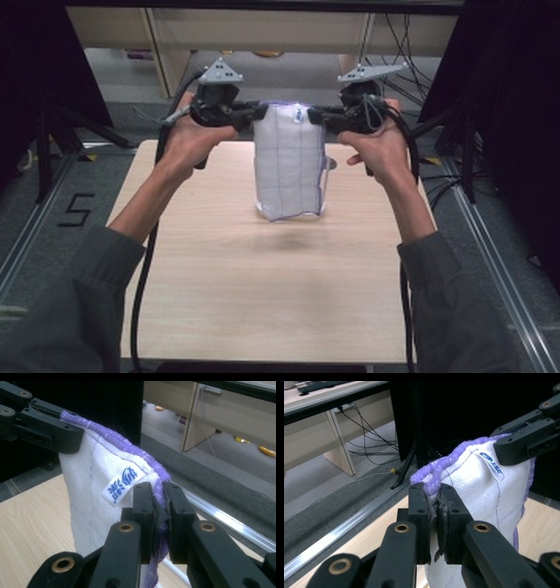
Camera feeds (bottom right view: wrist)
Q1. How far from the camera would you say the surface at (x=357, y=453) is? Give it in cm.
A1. 203.7

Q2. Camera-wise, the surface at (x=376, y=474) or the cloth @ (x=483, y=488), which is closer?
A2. cloth @ (x=483, y=488)

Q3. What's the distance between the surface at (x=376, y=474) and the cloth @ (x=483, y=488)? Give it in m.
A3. 1.658

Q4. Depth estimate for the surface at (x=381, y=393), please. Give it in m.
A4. 1.559

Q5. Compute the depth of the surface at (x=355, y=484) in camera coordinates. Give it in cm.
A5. 162.3

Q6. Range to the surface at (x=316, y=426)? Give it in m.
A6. 1.326

